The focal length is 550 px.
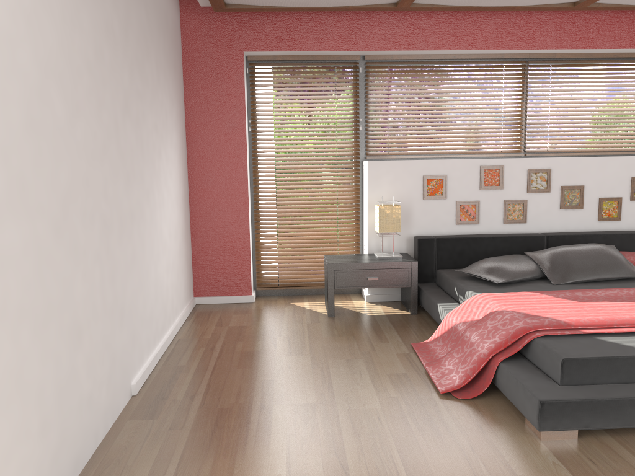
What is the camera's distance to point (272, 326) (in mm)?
4060

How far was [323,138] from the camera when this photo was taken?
4.80 meters

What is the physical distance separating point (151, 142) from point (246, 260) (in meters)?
1.59

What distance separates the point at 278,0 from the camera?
13.0 feet

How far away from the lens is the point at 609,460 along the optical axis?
7.16 feet

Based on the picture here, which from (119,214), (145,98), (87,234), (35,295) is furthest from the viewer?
(145,98)

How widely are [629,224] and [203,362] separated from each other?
12.4 ft

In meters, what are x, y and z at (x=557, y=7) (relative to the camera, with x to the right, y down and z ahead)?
(1.87, -1.80, 4.29)

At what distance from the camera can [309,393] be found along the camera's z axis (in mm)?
2860

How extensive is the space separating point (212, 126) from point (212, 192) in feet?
1.80

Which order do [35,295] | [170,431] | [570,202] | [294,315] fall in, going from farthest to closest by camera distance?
[570,202] > [294,315] > [170,431] > [35,295]

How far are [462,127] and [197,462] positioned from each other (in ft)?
12.1

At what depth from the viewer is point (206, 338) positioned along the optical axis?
12.5 feet

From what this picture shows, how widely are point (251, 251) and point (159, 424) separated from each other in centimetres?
241

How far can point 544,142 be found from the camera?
4.90 metres

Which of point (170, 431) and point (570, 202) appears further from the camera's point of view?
point (570, 202)

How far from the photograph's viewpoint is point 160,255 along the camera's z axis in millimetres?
3583

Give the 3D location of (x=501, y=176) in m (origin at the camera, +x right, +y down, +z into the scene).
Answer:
(1.55, -0.52, 4.63)

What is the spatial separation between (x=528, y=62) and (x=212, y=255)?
3.24 m

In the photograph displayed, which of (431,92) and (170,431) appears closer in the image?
(170,431)

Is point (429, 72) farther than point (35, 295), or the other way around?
point (429, 72)

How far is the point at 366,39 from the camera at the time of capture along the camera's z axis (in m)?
4.53

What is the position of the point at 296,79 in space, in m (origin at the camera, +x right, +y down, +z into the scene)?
(-0.18, -1.36, 4.73)
